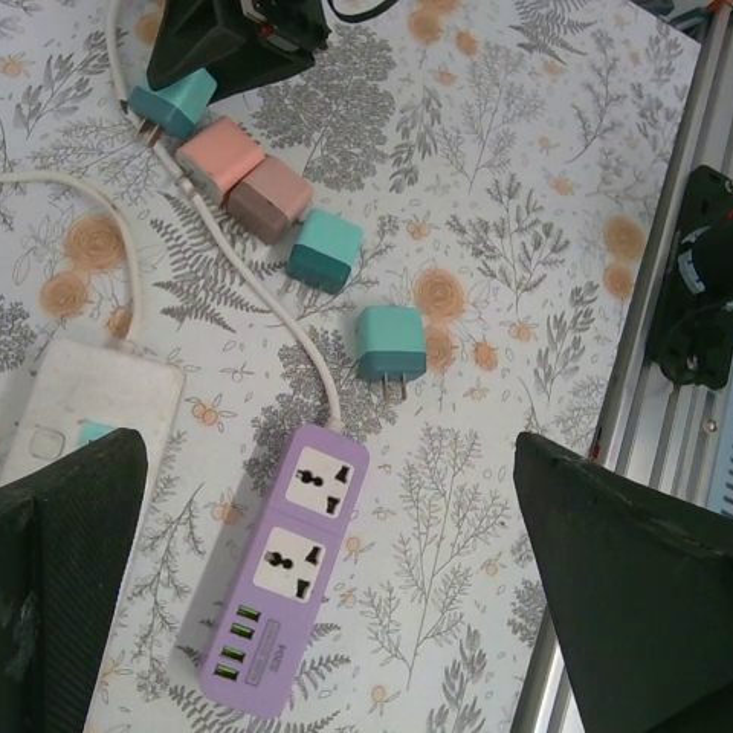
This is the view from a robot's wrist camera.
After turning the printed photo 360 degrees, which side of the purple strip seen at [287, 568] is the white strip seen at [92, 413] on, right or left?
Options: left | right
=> left
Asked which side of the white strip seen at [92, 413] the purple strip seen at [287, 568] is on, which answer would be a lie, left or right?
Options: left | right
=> left
